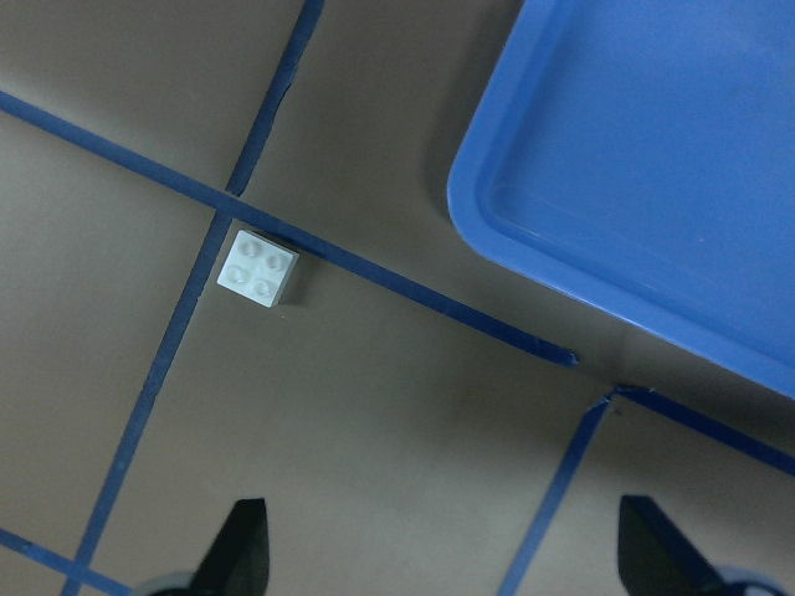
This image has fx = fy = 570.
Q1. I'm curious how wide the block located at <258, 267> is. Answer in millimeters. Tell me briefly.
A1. The block located at <258, 267> measures 35 millimeters across.

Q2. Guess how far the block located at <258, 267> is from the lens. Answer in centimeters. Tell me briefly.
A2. The camera is separated from the block located at <258, 267> by 30.6 centimeters.

